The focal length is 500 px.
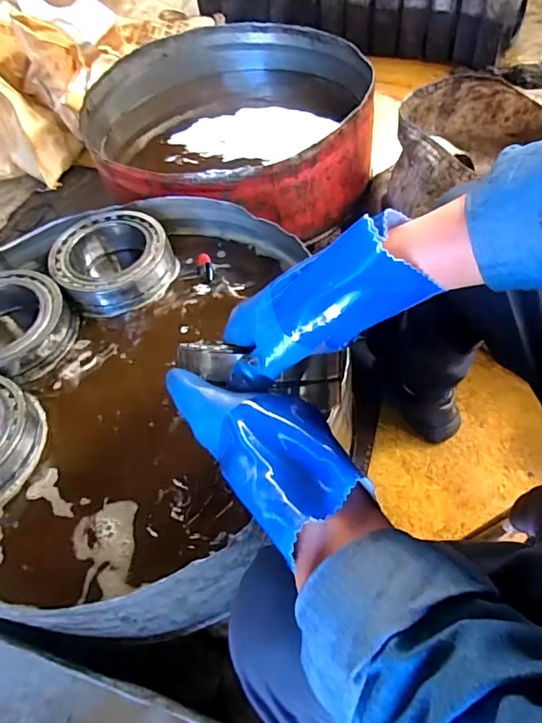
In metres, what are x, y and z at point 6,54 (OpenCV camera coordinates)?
(-0.691, -0.829, 1.397)

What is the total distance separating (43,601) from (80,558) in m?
0.046

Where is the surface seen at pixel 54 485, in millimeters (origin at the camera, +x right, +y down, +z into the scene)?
(-238, 137, 607)

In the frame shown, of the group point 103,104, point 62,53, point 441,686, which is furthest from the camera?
point 62,53

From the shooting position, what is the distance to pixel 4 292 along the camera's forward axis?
0.743 metres

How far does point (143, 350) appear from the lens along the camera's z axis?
2.290 feet

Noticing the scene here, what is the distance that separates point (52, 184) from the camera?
1.453m

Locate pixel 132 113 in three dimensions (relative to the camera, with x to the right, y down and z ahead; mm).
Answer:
(-300, -562, 1143)

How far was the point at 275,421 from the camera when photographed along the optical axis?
14.92 inches

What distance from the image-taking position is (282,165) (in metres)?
0.835

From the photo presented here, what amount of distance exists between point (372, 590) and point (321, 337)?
0.608 ft

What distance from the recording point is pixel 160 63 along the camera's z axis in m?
1.134

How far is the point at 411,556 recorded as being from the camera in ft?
0.991

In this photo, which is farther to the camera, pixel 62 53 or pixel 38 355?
pixel 62 53

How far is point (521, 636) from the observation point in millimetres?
263

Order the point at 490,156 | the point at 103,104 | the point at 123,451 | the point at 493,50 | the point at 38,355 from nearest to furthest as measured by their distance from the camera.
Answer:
the point at 123,451 → the point at 38,355 → the point at 490,156 → the point at 103,104 → the point at 493,50

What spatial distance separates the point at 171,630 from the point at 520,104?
1.091m

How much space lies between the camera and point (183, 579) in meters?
0.489

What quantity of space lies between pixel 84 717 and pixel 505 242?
0.705 meters

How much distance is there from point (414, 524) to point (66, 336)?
626mm

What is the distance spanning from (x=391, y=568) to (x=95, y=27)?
1666mm

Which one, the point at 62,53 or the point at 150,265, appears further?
the point at 62,53

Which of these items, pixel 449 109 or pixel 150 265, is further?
pixel 449 109
